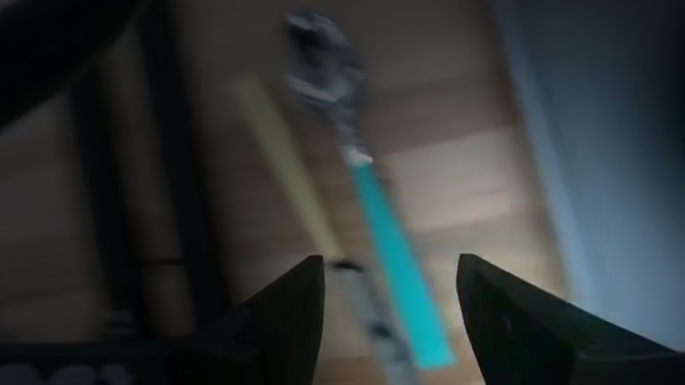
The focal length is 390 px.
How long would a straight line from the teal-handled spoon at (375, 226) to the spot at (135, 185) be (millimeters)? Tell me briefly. Close to 153 mm.
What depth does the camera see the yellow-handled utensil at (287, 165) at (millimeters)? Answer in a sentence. The camera is 222 mm from the yellow-handled utensil at (287, 165).
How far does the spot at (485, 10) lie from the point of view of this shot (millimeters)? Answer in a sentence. It's 206 mm away.
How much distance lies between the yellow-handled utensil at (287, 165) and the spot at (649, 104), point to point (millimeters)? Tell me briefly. About 188 mm.
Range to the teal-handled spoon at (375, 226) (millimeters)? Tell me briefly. About 215 mm.
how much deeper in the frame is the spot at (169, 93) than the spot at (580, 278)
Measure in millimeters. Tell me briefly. Around 57 mm deeper.
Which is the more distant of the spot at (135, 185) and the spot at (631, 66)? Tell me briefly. the spot at (135, 185)
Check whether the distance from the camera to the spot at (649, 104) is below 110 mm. Nope.
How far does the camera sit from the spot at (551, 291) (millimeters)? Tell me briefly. 197 mm, roughly.
